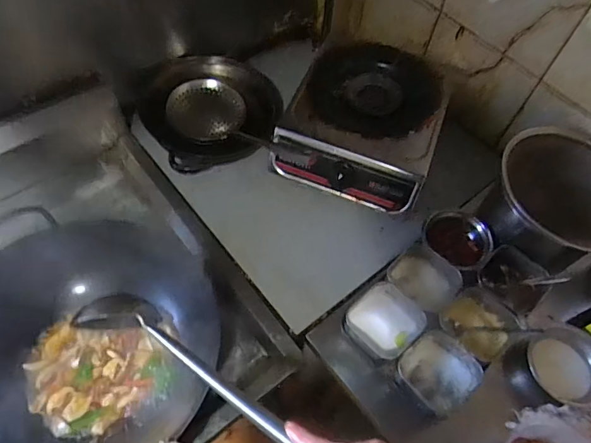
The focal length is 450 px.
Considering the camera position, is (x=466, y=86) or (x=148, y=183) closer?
(x=148, y=183)

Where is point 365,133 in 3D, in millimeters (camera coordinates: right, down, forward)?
(139, -174, 892)

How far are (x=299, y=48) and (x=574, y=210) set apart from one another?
72.8cm

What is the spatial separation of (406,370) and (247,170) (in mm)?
490

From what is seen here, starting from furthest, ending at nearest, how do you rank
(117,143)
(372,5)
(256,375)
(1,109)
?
(372,5)
(117,143)
(1,109)
(256,375)

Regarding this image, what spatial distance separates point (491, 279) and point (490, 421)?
241 mm

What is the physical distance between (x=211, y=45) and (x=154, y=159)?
320 millimetres

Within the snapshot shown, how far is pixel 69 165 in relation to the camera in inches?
35.73

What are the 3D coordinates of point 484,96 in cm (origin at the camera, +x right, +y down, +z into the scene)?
(41.9, -27.8, 99.9)

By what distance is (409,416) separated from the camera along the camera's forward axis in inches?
27.45

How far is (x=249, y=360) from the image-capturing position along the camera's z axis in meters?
0.74

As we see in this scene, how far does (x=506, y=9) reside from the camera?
87.2cm

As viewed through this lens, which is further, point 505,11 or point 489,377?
point 505,11

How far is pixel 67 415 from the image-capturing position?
0.66m

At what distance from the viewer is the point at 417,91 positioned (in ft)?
3.05

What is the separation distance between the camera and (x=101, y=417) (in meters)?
0.67

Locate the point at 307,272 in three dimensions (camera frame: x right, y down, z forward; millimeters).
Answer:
(23, 95, 842)

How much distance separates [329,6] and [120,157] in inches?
24.82

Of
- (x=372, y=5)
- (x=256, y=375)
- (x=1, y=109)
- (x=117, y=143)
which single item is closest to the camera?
(x=256, y=375)

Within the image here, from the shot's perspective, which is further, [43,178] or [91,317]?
[43,178]

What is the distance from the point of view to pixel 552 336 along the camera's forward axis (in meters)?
0.78

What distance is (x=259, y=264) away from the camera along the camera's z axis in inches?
33.77

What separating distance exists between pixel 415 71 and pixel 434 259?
1.328ft
